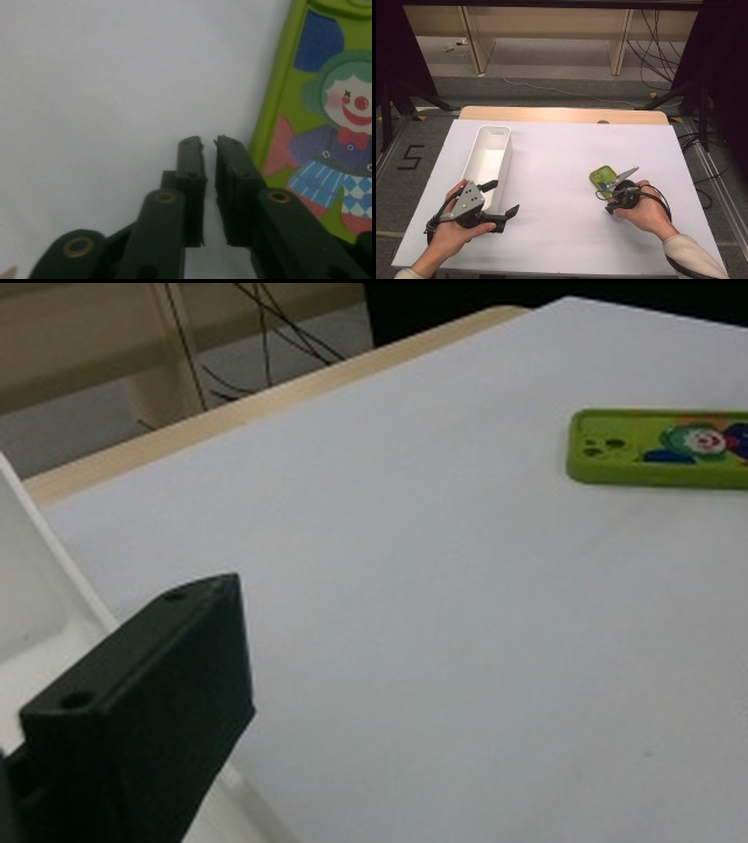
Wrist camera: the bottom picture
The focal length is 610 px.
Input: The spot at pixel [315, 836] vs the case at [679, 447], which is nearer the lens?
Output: The spot at pixel [315, 836]
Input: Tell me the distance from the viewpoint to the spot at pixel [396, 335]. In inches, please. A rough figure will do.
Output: Roughly 59in
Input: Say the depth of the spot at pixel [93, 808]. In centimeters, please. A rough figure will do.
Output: Roughly 7cm
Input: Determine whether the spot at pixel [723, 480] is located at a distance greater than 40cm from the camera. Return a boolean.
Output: False
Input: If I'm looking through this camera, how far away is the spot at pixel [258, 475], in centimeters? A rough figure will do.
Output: Roughly 39cm
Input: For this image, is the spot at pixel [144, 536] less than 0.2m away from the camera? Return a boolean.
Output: False
